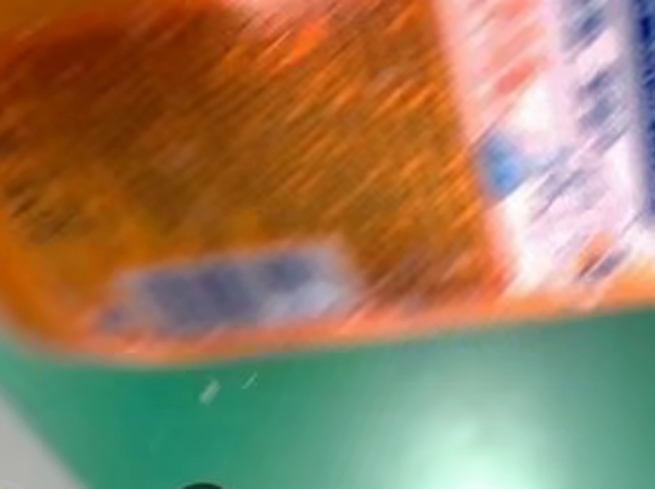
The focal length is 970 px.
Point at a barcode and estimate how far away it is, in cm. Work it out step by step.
Pixel: (258, 289)
Edge pixels: (135, 304), (351, 279)
Apparent size = √((351 − 135)² + (304 − 279)²) = 217 px
Real size ≈ 3.0 cm
Distance from the camera = focal length × real size / apparent size = 970 × 3.0 / 217 = 13.4 cm
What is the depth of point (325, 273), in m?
0.12
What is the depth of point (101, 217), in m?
0.12
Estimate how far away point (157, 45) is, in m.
0.11
